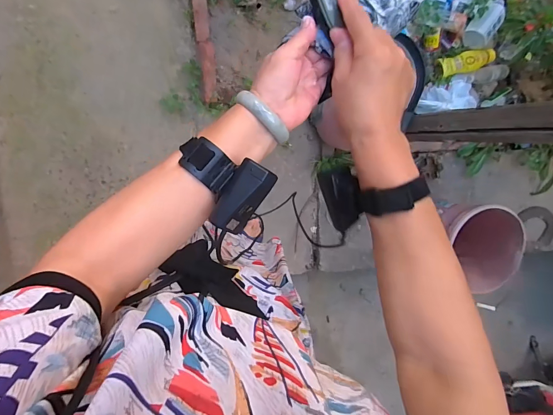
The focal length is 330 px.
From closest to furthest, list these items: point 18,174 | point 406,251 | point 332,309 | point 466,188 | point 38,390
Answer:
point 38,390
point 406,251
point 18,174
point 466,188
point 332,309

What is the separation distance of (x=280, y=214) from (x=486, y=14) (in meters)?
1.121

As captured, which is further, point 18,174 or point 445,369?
point 18,174

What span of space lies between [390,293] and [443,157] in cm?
146.2

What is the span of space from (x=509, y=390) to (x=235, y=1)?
8.190 feet

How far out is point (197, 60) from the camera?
1230 millimetres

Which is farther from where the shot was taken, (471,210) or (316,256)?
(316,256)

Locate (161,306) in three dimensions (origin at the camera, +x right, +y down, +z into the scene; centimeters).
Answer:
(-9.1, 7.7, 26.1)

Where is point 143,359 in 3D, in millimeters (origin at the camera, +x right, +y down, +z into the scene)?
(-84, 94, 210)

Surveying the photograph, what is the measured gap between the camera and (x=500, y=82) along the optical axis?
4.836 feet

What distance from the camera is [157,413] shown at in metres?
0.199

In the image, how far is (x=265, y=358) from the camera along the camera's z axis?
283mm

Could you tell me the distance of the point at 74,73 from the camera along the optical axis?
1238 millimetres

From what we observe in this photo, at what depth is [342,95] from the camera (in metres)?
0.328

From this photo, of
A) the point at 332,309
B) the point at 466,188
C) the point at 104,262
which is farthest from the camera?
the point at 332,309

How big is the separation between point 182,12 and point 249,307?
1273mm

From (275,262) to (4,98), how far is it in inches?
49.79

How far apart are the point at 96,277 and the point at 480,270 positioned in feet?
5.441

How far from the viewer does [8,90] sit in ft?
3.936

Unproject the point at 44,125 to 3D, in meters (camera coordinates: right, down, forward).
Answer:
(-0.901, -0.319, 1.210)

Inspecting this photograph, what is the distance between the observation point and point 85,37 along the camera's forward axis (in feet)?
4.154

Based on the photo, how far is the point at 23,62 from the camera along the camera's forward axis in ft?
3.858
